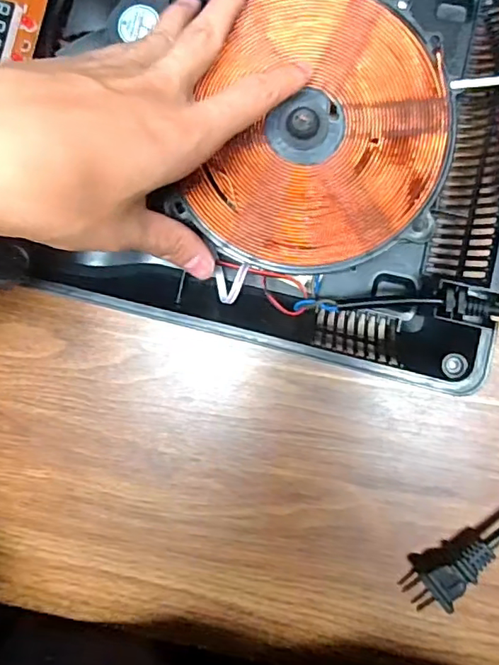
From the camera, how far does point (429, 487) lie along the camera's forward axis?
0.34m

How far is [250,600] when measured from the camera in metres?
0.36

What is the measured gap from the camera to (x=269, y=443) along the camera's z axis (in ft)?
1.14

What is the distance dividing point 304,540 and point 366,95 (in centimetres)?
26.5

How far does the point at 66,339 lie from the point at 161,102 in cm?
18.9

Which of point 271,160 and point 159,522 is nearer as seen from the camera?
point 271,160

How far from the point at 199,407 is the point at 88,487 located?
0.285 feet

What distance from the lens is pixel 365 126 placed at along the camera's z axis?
11.14 inches

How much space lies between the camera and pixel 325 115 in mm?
285

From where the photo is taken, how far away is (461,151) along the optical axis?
1.018 ft

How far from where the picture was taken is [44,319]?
35.4cm

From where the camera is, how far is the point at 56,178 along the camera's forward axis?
0.19 meters

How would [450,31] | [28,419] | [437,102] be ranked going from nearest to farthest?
1. [437,102]
2. [450,31]
3. [28,419]

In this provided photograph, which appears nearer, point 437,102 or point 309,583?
point 437,102

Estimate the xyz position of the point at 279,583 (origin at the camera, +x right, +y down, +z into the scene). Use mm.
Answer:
(18, 149, 353)

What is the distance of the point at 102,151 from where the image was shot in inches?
7.76

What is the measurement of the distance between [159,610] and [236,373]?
0.15 m

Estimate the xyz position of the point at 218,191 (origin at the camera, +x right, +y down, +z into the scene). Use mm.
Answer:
(-17, -79, 295)

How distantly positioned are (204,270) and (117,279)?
0.204 feet

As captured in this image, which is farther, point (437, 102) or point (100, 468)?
point (100, 468)

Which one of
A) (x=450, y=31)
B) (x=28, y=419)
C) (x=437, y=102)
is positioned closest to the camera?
(x=437, y=102)

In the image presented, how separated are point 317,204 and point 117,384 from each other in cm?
17.1

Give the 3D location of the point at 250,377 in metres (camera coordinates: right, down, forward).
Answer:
(0.001, 0.026, 0.345)
